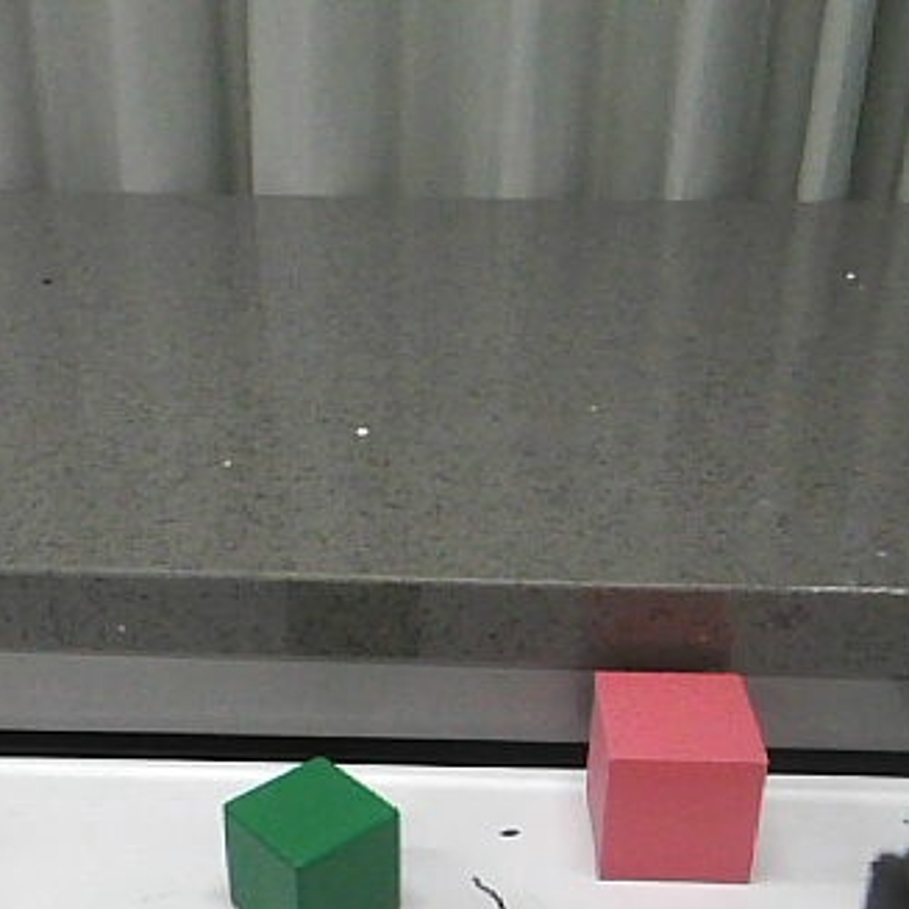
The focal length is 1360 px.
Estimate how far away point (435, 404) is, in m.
0.717
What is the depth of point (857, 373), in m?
0.756
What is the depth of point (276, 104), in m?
1.089
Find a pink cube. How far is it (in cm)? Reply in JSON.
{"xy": [679, 763], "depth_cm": 50.5}
